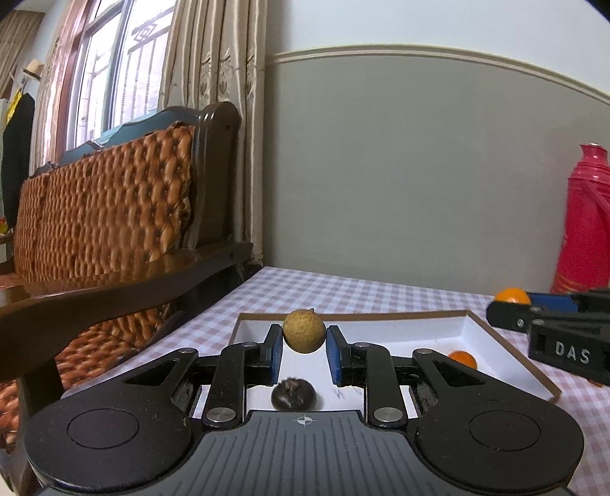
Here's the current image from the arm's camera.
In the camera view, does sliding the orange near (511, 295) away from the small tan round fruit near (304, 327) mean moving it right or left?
right
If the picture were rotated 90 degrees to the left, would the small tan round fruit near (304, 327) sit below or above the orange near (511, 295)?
below
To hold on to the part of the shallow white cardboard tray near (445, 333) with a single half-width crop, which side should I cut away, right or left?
left
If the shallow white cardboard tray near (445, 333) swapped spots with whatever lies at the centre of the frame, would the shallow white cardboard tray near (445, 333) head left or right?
left
